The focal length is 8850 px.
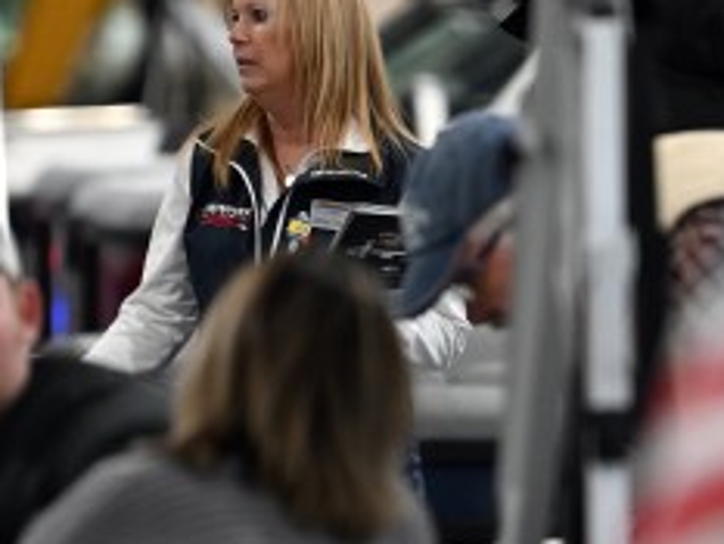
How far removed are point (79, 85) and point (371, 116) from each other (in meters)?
30.5

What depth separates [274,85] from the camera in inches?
595

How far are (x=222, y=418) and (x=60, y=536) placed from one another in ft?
0.82

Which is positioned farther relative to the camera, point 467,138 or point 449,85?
point 449,85

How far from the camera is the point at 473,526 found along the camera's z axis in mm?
18623

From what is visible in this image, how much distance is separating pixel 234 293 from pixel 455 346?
3581 millimetres

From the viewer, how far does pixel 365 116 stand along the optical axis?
15126 millimetres

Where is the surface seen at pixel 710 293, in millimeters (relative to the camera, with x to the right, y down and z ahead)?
(468, 29, 11921)

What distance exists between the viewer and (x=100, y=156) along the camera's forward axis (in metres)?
32.4

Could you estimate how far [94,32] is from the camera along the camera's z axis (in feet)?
144

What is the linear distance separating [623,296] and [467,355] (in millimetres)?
9148

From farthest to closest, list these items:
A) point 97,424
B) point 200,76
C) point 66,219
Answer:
point 200,76
point 66,219
point 97,424

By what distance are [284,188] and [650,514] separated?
4.93 m

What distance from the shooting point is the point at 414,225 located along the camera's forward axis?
37.7 ft

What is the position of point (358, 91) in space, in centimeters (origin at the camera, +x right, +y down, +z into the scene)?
(-1, -31, 1513)

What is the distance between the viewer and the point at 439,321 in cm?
1398

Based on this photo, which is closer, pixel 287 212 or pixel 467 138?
pixel 467 138

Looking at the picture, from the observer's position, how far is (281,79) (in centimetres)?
1511

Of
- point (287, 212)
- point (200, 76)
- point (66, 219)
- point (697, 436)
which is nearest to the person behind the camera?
point (697, 436)

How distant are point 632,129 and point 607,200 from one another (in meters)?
0.78

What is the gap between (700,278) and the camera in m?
12.0

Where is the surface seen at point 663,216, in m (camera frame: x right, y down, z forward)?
(0.39, -0.07, 11.59)

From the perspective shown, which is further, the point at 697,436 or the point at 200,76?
the point at 200,76
